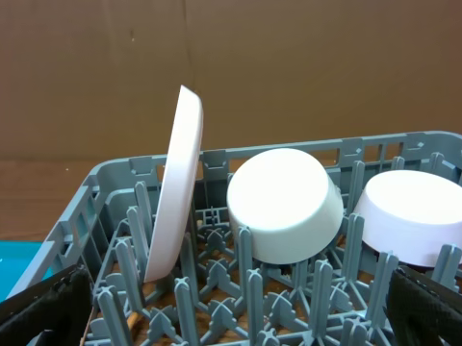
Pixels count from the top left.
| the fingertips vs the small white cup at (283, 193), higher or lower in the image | Lower |
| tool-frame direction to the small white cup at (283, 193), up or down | Down |
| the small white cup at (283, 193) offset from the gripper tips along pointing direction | 7.0 inches |
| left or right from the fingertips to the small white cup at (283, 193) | Right |
